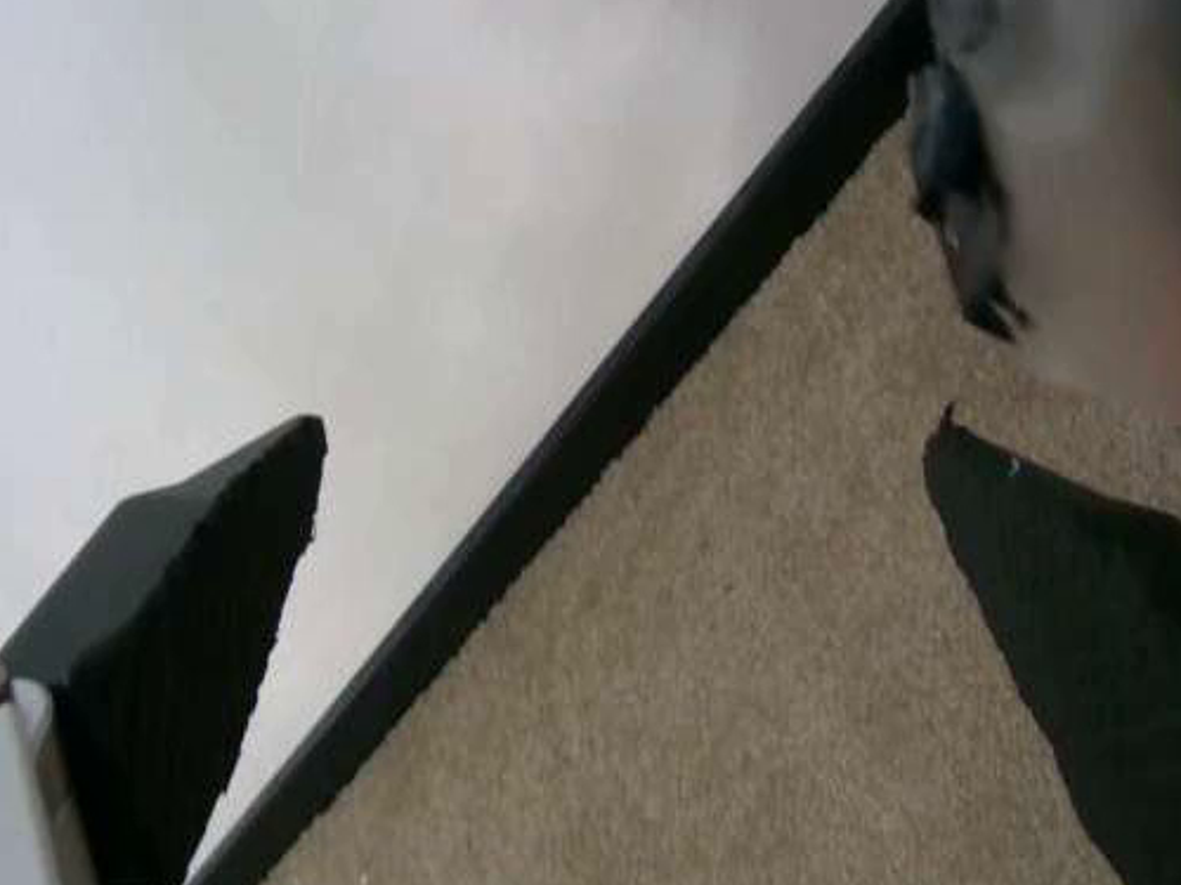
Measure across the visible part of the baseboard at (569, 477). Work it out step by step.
Physical size ≈ 4.6 cm
Opposite edges: (534, 450), (588, 492)
Size in pixels = √((588 - 534)² + (492 - 450)²) = 68 px
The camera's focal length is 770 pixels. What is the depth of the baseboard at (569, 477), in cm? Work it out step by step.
Depth = focal length × physical size / size in pixels = 770 × 4.6 / 68 = 52.1 cm
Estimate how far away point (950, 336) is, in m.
0.390
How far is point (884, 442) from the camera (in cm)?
39.4
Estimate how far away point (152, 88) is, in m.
0.333
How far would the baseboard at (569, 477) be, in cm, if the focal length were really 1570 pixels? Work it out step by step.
Depth = focal length × physical size / size in pixels = 1570 × 4.6 / 68 = 106.2 cm
